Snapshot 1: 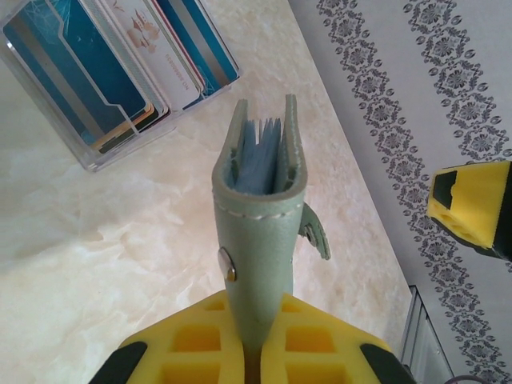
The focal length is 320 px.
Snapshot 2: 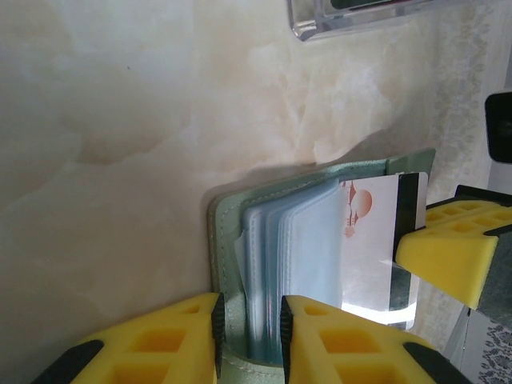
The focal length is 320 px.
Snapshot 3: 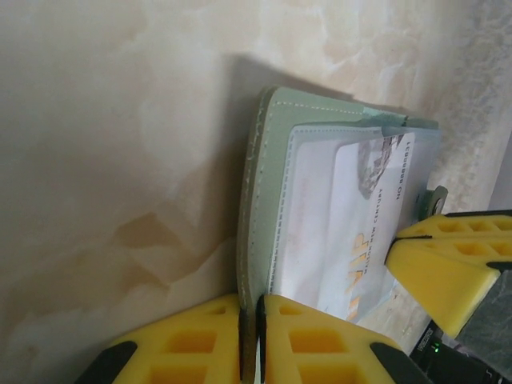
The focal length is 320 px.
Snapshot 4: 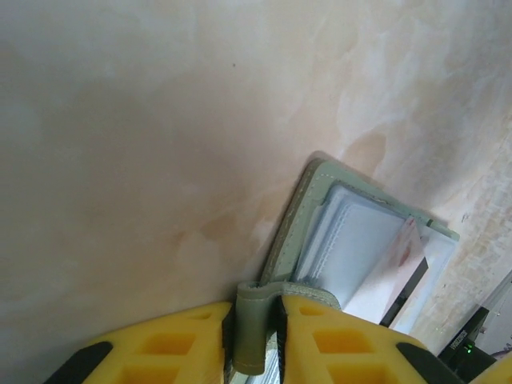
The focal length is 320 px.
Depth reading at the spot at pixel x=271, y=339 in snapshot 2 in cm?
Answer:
10.3 centimetres
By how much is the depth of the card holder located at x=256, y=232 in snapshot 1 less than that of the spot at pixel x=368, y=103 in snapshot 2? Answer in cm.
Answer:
9.9 centimetres
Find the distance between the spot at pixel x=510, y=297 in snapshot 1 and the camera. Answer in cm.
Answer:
59.4 centimetres
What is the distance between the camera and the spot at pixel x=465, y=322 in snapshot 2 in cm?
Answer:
63.1 centimetres
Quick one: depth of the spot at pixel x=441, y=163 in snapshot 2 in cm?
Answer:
27.6 centimetres
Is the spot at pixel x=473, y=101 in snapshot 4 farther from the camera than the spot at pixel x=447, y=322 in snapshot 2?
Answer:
no
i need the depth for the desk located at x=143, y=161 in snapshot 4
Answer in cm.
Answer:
5.9 centimetres
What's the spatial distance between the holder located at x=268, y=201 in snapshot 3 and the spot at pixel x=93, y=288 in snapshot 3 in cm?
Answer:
4.2 centimetres
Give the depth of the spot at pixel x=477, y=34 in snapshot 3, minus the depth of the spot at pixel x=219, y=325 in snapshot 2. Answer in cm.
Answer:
11.9 centimetres
